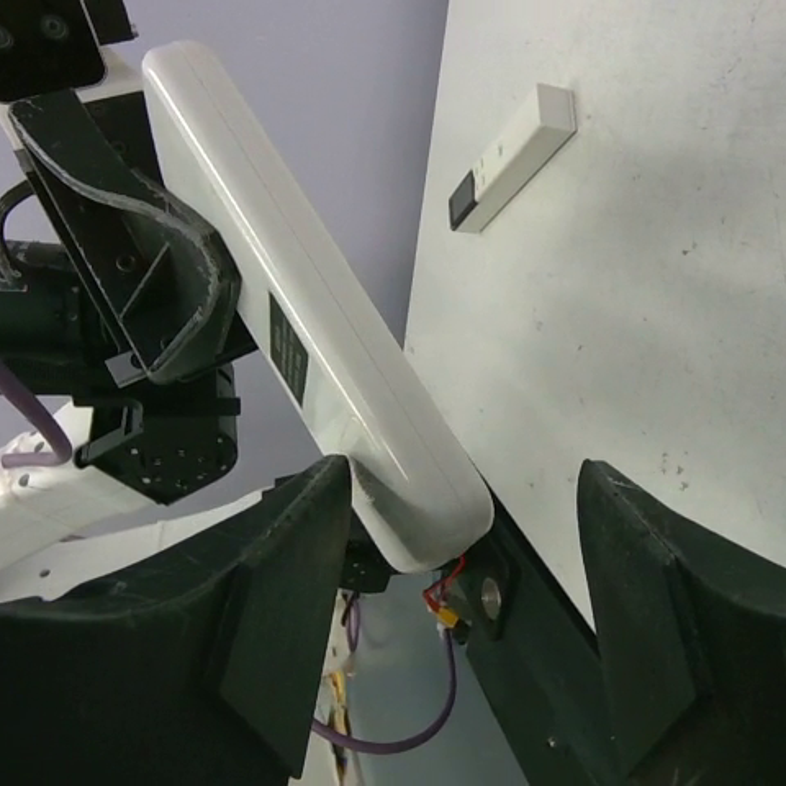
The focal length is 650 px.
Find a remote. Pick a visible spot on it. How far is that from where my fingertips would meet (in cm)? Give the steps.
Where the fingertips would meet: pixel (462, 472), depth ≈ 14.9 cm
Remote: pixel (308, 326), depth ≈ 13.1 cm
Forward = object depth - fingertip depth = 13.1 - 14.9 = -1.8 cm
Right of the fingertips ≈ -3.1 cm
Down from the fingertips ≈ -3.2 cm
Total distance = sqrt(forward^2 + right^2 + down^2) = sqrt((-1.8)^2 + (-3.1)^2 + (-3.2)^2) = 4.8 cm
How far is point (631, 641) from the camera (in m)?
0.10
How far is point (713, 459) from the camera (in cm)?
28.1
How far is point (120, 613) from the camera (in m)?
0.06
